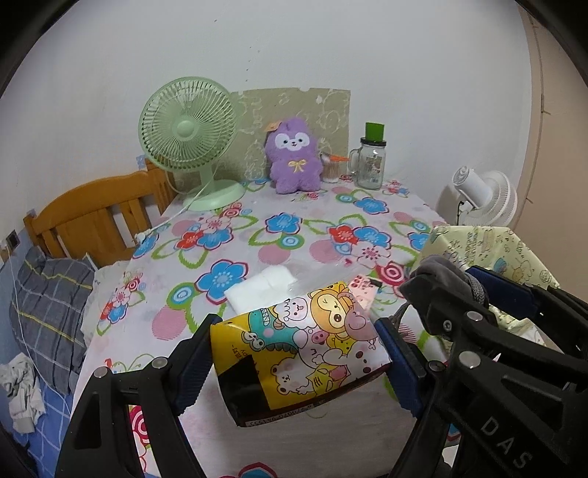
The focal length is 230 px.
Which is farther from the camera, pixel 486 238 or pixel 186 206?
pixel 186 206

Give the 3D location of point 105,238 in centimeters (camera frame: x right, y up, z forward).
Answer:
(-75.4, 7.4, 65.3)

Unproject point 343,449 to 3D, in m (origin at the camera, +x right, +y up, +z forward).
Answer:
(0.043, -0.177, 0.149)

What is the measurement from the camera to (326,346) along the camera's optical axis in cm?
9.3

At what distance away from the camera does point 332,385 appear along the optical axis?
0.266 ft

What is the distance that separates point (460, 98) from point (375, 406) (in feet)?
3.29

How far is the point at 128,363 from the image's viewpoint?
0.21 meters

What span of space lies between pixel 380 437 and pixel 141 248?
522mm

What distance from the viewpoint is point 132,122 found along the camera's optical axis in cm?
47.4

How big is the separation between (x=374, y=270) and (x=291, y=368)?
284mm

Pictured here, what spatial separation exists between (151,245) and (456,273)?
1.660 ft

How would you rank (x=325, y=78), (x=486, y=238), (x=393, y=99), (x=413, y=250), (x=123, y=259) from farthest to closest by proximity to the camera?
(x=123, y=259) > (x=393, y=99) > (x=325, y=78) > (x=413, y=250) > (x=486, y=238)

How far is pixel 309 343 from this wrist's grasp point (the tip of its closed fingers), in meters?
0.04

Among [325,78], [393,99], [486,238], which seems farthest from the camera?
[393,99]

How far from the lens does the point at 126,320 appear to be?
262 mm

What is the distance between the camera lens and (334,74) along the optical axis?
1.639 ft

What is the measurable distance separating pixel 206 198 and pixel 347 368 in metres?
0.55

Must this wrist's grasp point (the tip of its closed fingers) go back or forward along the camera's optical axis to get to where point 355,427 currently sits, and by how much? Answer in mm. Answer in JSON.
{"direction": "forward", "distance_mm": 36}

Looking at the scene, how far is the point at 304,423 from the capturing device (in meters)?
0.17

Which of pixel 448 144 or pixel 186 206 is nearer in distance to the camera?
pixel 186 206

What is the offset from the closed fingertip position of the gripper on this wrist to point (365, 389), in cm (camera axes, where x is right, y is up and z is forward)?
(7.2, -10.2, 6.8)

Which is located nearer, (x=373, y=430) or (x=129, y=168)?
(x=373, y=430)

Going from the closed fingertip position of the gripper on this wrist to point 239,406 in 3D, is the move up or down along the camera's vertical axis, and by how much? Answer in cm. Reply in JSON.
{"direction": "down", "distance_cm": 2.7}

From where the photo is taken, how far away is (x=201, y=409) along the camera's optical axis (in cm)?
18.0

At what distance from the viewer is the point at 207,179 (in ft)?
1.75

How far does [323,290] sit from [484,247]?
33.3 cm

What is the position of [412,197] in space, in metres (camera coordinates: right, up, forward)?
(0.328, 0.170, 0.567)
